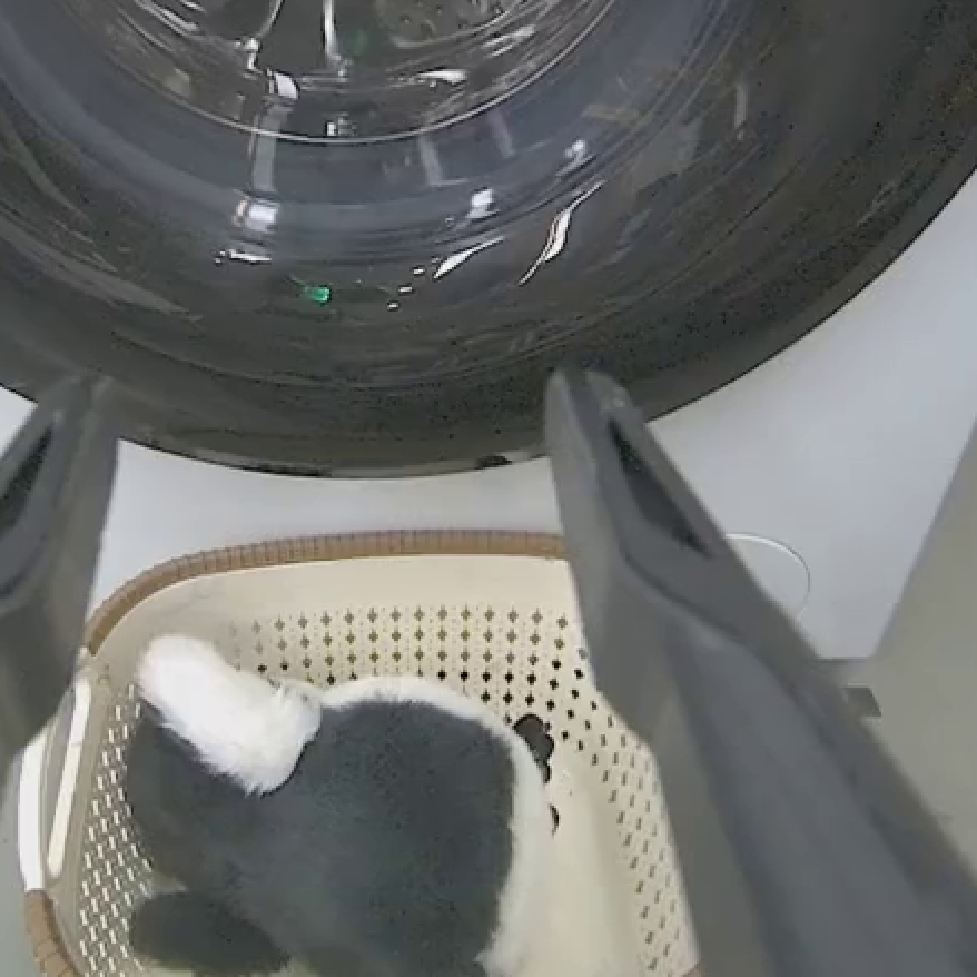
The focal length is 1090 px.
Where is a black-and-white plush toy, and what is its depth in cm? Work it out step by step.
Position in the image: (343, 820)
Edges: (124, 795), (545, 870)
Size in pixels = √((545 - 124)² + (870 - 795)²) = 428 px
Actual size ≈ 20.8 cm
Distance = focal length × actual size / size in pixels = 1090 × 20.8 / 428 = 53.0 cm
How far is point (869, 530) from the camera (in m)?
0.567
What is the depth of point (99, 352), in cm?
45.4
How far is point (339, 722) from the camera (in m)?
0.516
